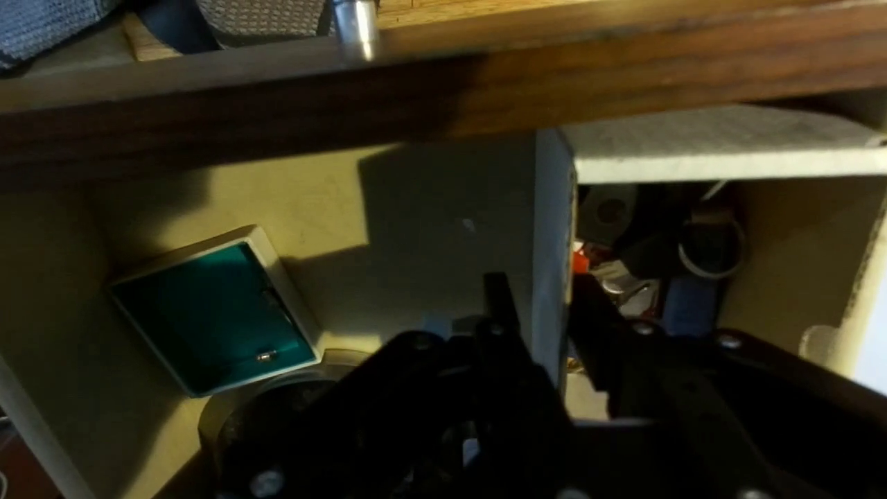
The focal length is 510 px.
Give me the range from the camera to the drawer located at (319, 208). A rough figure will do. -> That's 22 cm.
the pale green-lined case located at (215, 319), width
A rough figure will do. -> Around 8 cm across.
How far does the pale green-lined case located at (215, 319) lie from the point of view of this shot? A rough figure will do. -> About 24 cm.
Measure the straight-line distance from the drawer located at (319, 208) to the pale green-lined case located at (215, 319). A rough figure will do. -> The distance is about 8 cm.
